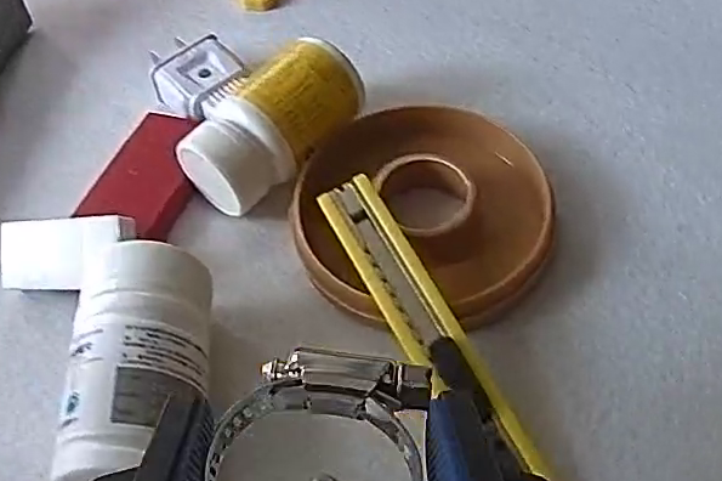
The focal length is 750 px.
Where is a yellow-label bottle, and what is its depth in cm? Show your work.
Pixel: (276, 115)
Edge pixels: (235, 75), (302, 165)
Size in pixels = √((302 − 235)² + (165 − 75)²) = 112 px
Real size ≈ 3.8 cm
Depth = focal length × real size / size in pixels = 750 × 3.8 / 112 = 25.4 cm
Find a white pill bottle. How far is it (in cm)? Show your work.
Pixel: (136, 350)
Edge pixels: (68, 358), (209, 378)
Size in pixels = √((209 − 68)² + (378 − 358)²) = 142 px
Real size ≈ 3.7 cm
Depth = focal length × real size / size in pixels = 750 × 3.7 / 142 = 19.5 cm
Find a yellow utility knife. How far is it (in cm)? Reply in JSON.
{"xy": [409, 289], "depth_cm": 20.3}
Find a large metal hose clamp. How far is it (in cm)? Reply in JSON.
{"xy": [314, 434], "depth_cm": 20.0}
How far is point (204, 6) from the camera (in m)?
0.337
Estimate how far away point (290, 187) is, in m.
0.259
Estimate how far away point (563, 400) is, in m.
0.199
